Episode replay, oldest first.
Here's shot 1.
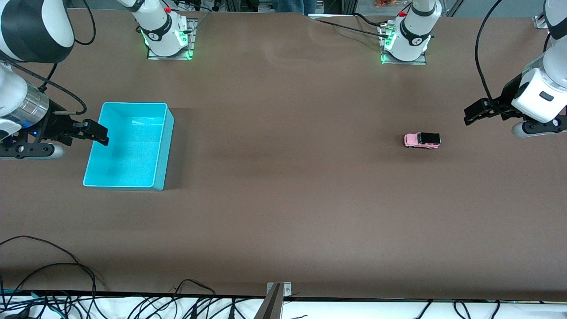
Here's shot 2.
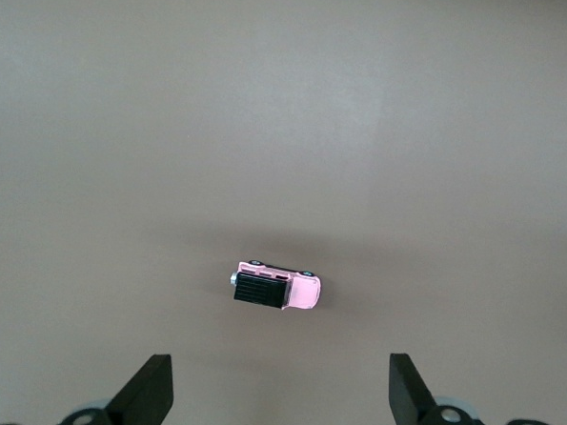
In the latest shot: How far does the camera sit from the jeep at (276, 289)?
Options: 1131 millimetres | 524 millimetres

524 millimetres

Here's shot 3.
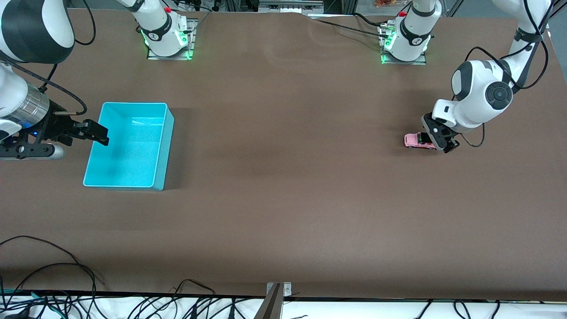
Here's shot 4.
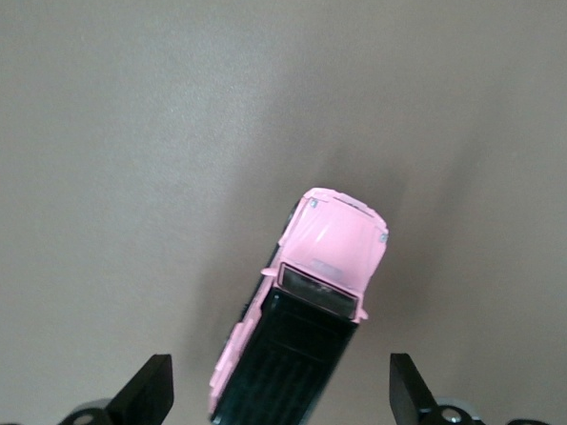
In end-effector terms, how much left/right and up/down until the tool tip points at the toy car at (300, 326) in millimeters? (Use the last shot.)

right by 8 millimetres / up by 16 millimetres

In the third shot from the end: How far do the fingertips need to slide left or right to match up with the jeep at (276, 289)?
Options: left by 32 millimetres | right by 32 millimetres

left by 32 millimetres

